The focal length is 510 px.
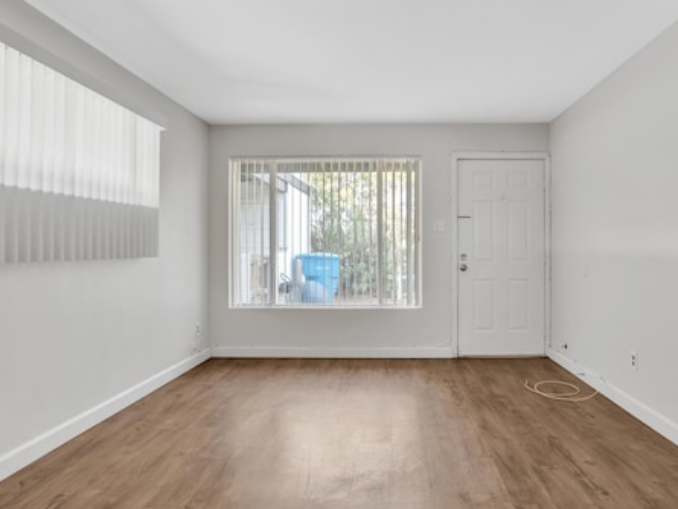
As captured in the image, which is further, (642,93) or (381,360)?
(381,360)

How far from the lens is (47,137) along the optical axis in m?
2.90

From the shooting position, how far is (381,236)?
5197 mm

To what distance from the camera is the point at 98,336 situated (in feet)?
11.3

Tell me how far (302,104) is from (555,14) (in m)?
2.34

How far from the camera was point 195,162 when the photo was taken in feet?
16.4

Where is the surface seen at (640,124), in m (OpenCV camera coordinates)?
(2.00, -0.87, 3.19)

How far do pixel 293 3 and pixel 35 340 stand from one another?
2266 millimetres

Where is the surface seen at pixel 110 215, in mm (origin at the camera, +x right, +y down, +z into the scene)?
(-1468, -255, 3459)

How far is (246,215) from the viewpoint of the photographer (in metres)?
5.36

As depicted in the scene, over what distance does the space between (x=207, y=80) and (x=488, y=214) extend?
2889mm

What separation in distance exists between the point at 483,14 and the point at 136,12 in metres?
1.92

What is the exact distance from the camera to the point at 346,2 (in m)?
2.68

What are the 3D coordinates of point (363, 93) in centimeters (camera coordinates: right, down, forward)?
(21, -132, 416)

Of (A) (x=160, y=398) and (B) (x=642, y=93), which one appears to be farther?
(A) (x=160, y=398)

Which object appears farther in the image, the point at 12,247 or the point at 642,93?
the point at 642,93

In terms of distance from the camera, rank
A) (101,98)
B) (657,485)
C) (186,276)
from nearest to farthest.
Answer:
(657,485) < (101,98) < (186,276)

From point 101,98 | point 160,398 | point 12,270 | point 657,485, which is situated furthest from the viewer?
point 160,398

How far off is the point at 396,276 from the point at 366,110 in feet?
5.49

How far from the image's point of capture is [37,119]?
9.23ft

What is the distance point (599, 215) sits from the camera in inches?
151

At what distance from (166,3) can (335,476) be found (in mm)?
2601

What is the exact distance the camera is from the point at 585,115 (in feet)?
13.4
